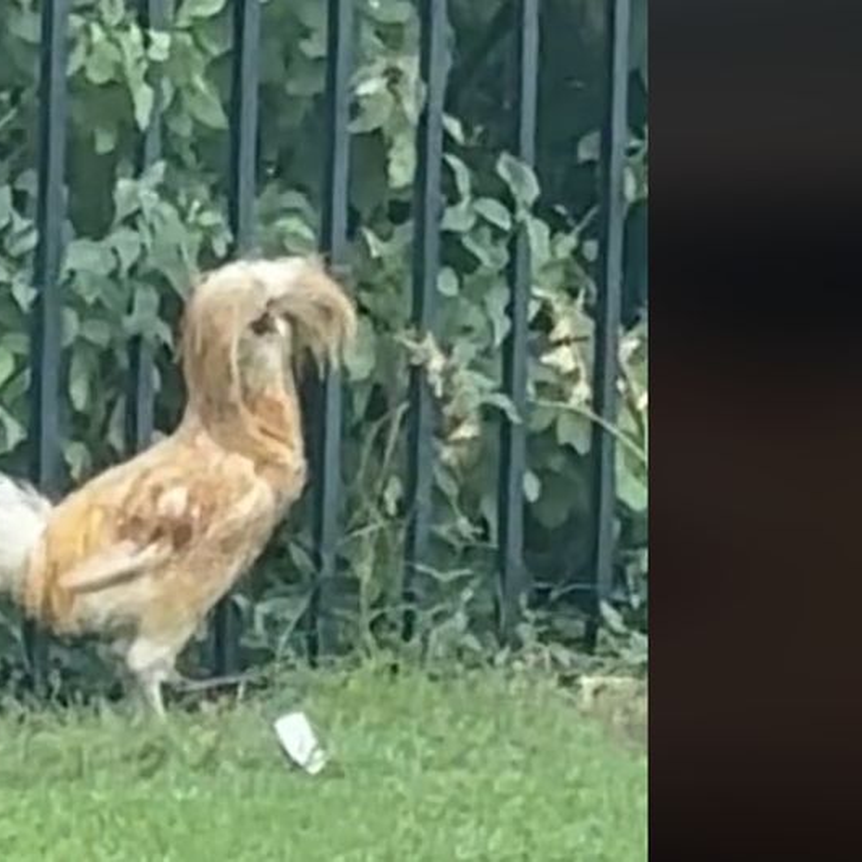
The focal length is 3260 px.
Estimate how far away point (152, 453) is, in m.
3.372
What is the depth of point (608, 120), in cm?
341.3
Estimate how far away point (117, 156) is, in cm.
338.9
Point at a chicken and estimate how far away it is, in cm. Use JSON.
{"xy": [177, 484], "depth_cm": 337.2}
